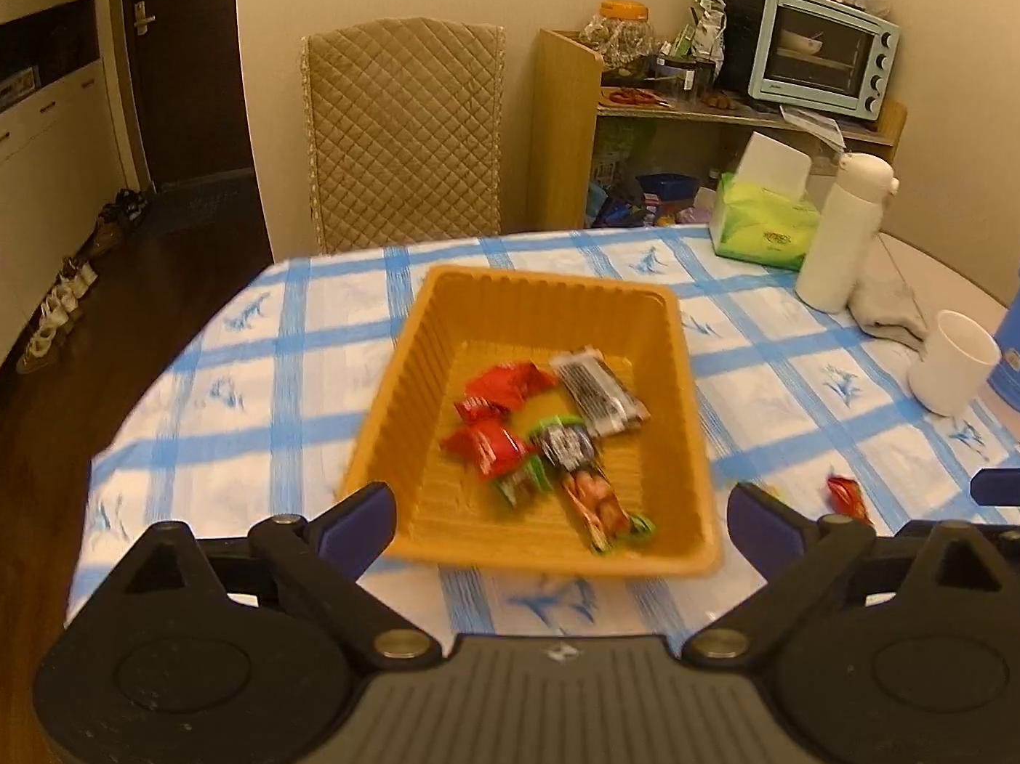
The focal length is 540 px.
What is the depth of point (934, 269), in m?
0.728
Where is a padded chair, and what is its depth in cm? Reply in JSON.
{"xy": [402, 130], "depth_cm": 104.9}
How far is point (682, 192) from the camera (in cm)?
132.7
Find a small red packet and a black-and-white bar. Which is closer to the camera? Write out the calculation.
Small red packet: pixel (849, 498), depth ≈ 36.6 cm
Black-and-white bar: pixel (598, 391), depth ≈ 42.2 cm
Comparison: 36.6 < 42.2
Answer: small red packet
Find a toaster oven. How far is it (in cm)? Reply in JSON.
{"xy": [824, 54], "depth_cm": 109.9}
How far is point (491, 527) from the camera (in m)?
0.347
